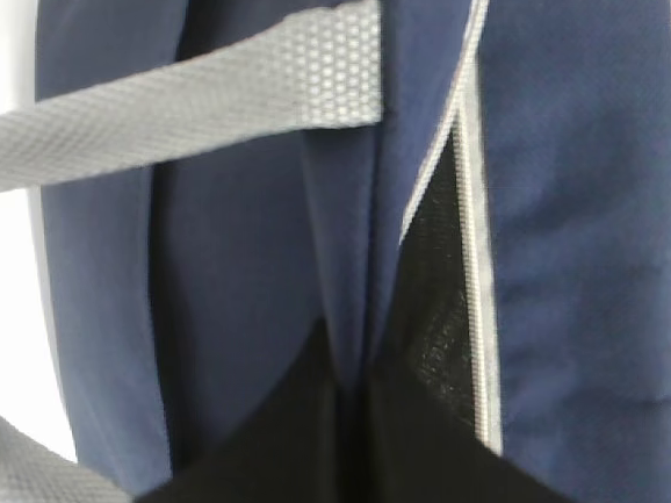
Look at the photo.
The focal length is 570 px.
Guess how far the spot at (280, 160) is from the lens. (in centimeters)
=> 12 centimeters
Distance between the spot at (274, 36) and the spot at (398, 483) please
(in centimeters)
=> 7 centimeters
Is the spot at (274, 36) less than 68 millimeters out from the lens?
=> No
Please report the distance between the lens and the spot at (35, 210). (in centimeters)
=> 27 centimeters
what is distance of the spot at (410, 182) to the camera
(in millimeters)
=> 103 millimeters
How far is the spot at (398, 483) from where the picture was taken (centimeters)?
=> 6 centimeters
